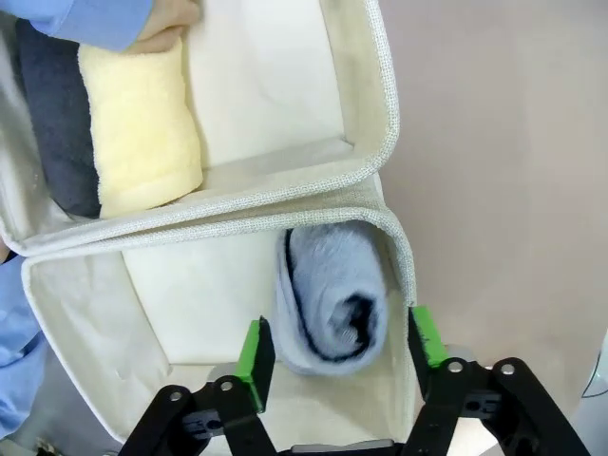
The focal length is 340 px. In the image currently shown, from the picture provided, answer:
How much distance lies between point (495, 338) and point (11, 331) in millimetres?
537

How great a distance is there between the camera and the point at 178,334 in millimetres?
366

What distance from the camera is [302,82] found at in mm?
266

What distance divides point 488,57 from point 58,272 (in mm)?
421

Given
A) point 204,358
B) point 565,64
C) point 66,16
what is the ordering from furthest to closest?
point 204,358 → point 565,64 → point 66,16

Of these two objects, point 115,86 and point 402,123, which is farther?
point 402,123

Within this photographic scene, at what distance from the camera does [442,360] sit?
0.320 feet

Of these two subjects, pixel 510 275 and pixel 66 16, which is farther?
pixel 510 275

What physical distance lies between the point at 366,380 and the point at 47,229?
324mm

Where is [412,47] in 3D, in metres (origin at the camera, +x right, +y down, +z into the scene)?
(0.093, -0.156, 0.252)

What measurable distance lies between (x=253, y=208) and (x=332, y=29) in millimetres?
171

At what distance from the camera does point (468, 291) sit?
0.327 metres

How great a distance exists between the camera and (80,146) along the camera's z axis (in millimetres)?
229

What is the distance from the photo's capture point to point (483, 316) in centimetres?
33.7

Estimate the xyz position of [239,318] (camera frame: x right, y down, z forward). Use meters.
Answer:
(-0.066, 0.091, 0.352)

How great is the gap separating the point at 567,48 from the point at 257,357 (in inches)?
14.76

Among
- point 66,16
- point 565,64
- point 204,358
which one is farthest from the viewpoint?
point 204,358

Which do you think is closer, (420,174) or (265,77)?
(265,77)

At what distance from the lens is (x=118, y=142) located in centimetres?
21.6

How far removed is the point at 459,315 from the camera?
33.8 cm

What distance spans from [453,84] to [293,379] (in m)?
0.325

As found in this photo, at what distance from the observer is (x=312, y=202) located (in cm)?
17.0

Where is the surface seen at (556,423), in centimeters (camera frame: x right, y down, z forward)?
(6.5, 4.9, 6.1)
